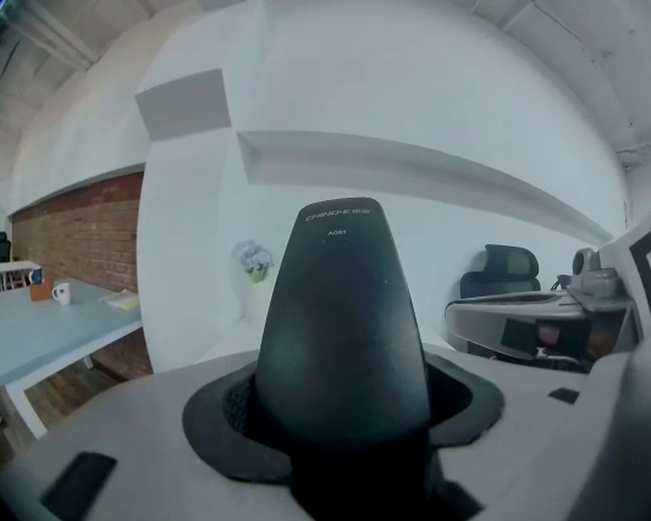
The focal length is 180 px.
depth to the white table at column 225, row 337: 583 mm
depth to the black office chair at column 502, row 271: 649 mm
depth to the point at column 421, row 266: 738 mm
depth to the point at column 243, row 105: 528 mm
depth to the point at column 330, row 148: 655 mm
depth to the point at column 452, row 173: 696 mm
